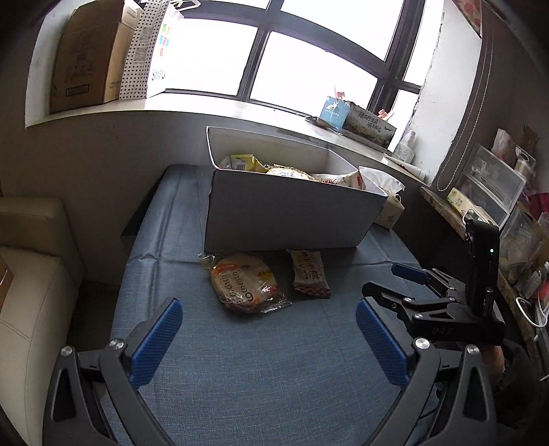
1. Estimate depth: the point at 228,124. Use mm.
421
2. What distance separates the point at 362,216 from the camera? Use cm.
33.0
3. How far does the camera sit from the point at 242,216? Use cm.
25.3
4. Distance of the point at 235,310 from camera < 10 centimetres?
No
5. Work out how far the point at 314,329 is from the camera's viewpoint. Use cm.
23.1
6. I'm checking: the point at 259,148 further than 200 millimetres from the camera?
Yes
